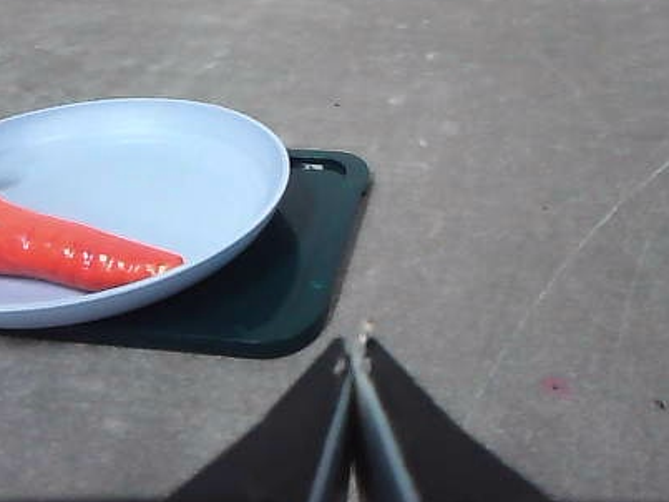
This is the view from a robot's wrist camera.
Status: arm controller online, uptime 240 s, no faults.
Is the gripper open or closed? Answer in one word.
Closed
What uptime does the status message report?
The reported uptime is 240 s.
Depth to point 15,295, please. I need it in cm.
32.9
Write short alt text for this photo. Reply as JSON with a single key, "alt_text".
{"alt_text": "A shiny orange-red carrot-like object on a pale plate, which rests on a dark green tray on a grey surface, with gripper fingers in the foreground."}
Which is nearer to us in this shot, point 80,323 or point 454,65?
point 80,323
How far from the camera would you say point 663,348 is in cm?
30.0
which one is more distant point 631,68 or the dark tray seen at 291,281
point 631,68
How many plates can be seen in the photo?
There is one plate in the photo.
